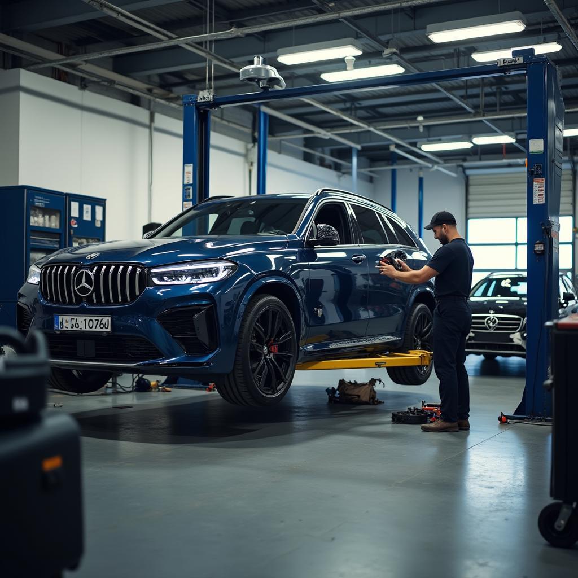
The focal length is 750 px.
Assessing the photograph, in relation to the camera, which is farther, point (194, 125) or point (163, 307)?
point (194, 125)

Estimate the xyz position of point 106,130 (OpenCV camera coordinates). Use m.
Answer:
(-3.67, -3.19, 15.14)

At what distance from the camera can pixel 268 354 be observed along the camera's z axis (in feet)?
18.2

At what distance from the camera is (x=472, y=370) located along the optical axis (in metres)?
11.5

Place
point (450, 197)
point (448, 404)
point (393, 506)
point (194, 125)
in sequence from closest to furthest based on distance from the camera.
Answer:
point (393, 506), point (448, 404), point (194, 125), point (450, 197)

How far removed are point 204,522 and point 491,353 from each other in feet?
25.8

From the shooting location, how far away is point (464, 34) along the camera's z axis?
11000 mm

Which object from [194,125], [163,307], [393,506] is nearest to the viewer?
[393,506]

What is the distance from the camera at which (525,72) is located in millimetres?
6871

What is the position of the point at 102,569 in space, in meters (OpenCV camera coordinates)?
(-0.69, 1.04, 2.79)

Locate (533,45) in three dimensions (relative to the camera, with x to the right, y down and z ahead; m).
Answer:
(3.99, -3.98, 12.30)

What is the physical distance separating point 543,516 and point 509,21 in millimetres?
8885

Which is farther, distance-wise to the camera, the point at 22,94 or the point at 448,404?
the point at 22,94

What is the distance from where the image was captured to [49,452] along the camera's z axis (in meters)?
2.02

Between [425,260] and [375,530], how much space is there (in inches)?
203

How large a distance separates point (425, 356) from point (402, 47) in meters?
9.74

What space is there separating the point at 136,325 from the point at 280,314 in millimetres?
1127

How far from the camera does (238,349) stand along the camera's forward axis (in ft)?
17.3

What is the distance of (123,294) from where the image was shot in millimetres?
5176

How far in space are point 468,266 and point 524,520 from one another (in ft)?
8.97

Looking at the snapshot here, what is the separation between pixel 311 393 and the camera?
27.9 feet

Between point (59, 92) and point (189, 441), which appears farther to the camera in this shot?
point (59, 92)

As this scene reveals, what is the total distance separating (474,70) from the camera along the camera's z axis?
7230mm
